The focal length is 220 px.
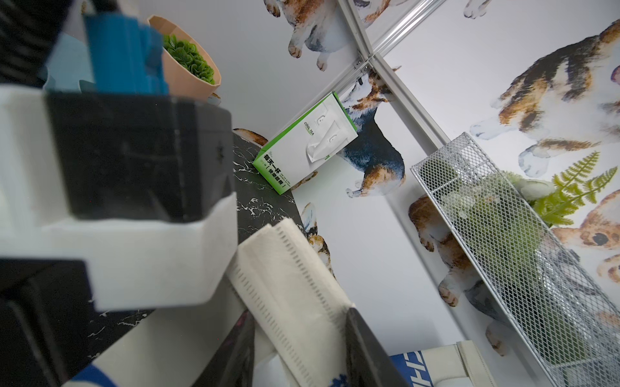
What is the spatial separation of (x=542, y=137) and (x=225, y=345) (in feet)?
2.098

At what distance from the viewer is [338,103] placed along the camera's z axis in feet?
1.768

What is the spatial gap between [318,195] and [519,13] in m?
0.613

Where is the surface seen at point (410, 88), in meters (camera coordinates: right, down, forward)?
(0.300, -0.276, 0.593)

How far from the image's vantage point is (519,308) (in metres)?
0.319

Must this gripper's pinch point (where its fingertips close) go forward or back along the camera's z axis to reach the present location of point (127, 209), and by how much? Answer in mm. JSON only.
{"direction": "back", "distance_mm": 42}

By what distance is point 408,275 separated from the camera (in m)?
0.514

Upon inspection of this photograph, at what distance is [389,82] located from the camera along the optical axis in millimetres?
603

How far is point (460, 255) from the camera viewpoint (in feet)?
1.537

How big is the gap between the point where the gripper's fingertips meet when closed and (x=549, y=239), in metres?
0.412

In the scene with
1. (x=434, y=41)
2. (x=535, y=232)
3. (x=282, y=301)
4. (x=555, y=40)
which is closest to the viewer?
(x=282, y=301)

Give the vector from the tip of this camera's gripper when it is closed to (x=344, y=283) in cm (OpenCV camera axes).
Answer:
(11.9, 17.2, 49.7)

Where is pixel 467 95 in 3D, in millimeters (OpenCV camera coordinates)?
(396, -224, 515)

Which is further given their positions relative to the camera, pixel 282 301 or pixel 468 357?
pixel 468 357

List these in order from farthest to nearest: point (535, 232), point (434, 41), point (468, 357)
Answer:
point (434, 41) → point (468, 357) → point (535, 232)

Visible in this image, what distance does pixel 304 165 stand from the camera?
1.916 ft

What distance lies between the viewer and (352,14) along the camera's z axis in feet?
1.758

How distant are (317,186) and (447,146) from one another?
0.372 m

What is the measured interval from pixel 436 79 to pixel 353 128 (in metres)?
0.241

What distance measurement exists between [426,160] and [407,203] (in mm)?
146

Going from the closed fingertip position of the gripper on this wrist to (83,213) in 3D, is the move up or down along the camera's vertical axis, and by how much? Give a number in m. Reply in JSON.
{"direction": "up", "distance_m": 0.047}

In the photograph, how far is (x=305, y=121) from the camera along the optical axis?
0.537 metres

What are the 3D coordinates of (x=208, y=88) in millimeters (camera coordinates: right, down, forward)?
(-170, -186, 399)

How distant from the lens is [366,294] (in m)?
0.556

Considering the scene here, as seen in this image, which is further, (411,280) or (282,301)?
(411,280)

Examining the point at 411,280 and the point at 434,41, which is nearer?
the point at 411,280

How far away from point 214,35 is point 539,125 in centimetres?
70.4
